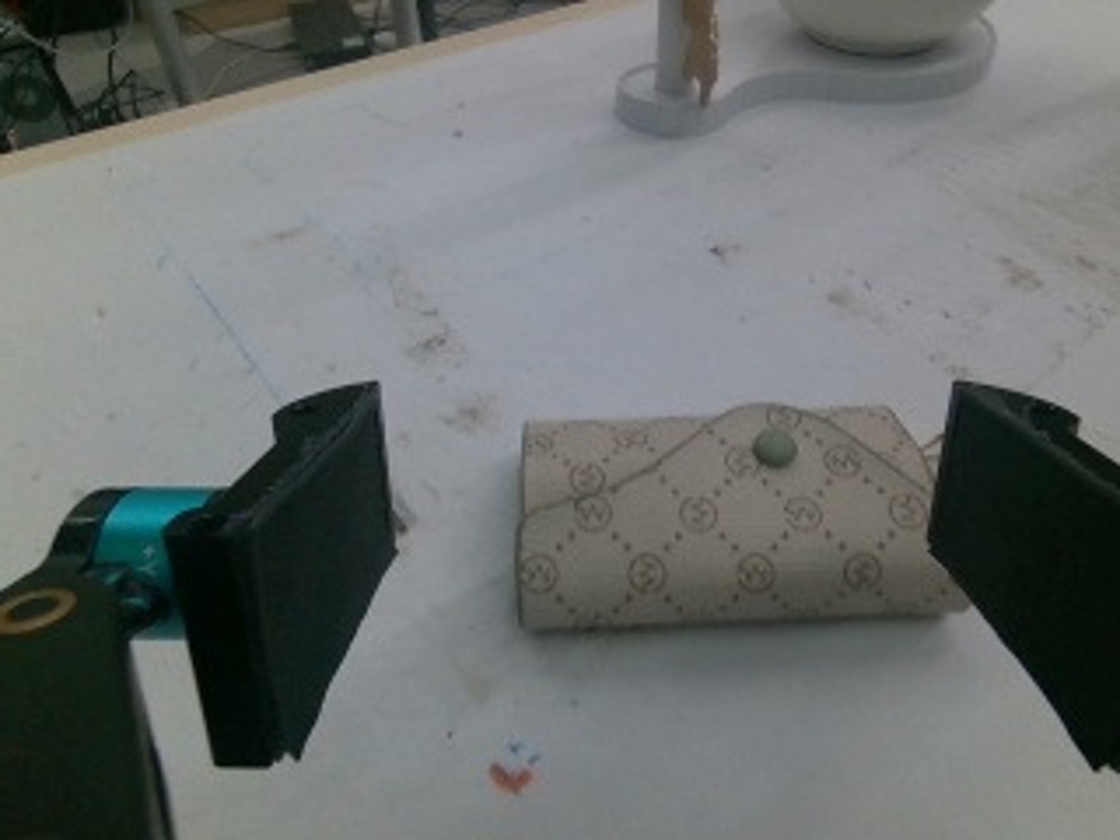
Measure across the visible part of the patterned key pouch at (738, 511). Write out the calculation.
True span ~ 5.1 cm
Edge pixels: (734, 411), (743, 621)
Span in the image = sqrt((743 - 734)**2 + (621 - 411)**2) = 210 px
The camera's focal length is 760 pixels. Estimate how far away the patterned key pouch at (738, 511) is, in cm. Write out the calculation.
Distance = focal length * true span / span in the image = 760 * 5.1 / 210 = 18.5 cm
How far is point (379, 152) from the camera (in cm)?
36.2
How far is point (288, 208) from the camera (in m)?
0.326
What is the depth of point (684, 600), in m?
0.172
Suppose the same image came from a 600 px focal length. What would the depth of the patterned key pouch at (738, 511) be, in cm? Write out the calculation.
Distance = focal length * true span / span in the image = 600 * 5.1 / 210 = 14.6 cm
